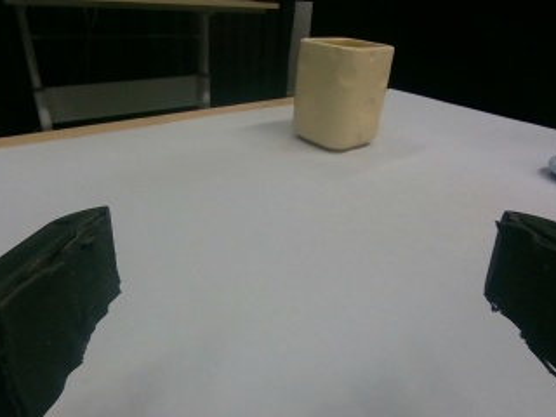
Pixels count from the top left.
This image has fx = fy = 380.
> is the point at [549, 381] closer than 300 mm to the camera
yes
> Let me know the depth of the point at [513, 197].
around 36.3 cm
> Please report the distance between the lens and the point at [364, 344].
around 19.4 cm
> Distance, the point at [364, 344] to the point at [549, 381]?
around 8.8 cm
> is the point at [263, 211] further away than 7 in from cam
yes
